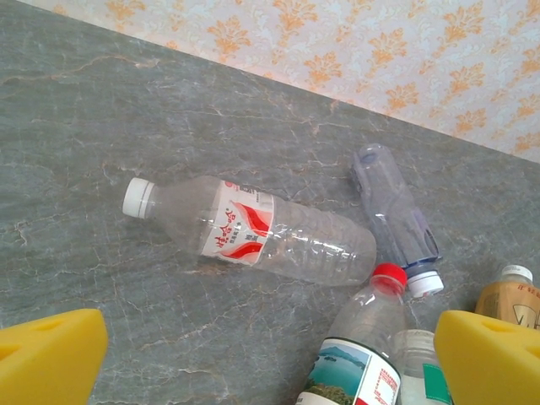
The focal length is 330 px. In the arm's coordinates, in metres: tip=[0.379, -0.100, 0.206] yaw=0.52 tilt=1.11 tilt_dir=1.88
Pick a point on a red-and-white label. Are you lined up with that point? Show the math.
Red-and-white label: pixel (237, 240)
Where the gripper would land if lowered vertically: (171, 394)
Error right in the picture ≈ 0.028 m
Error up in the picture ≈ 0.106 m
Picture right, in the arm's axes = (cos(yaw), sin(yaw)) = (cos(0.52), sin(0.52)) = (0.868, 0.497)
Picture up, in the arm's axes = (-sin(yaw), cos(yaw)) = (-0.497, 0.868)
Move = error right · picture right + error up · picture up = 0.028 · (0.868, 0.497) + 0.106 · (-0.497, 0.868) = (-0.028, 0.106) m
Goal = tip + move = (0.379, -0.100) + (-0.028, 0.106) = (0.351, 0.006) m
Length of the move = √((-0.028)² + 0.106²) = 0.110 m
Lined up (within 0.02 m)? 0.110 ≥ 0.02, so no
